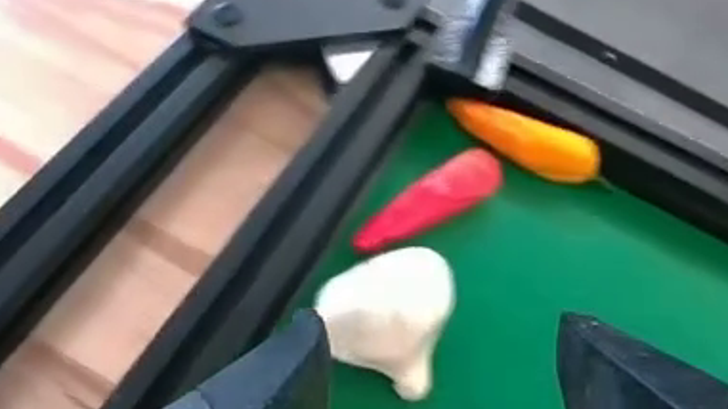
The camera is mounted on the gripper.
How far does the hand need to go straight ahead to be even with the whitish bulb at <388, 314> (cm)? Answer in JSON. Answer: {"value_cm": 4.7}
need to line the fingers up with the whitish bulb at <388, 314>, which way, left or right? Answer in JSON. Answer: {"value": "left"}
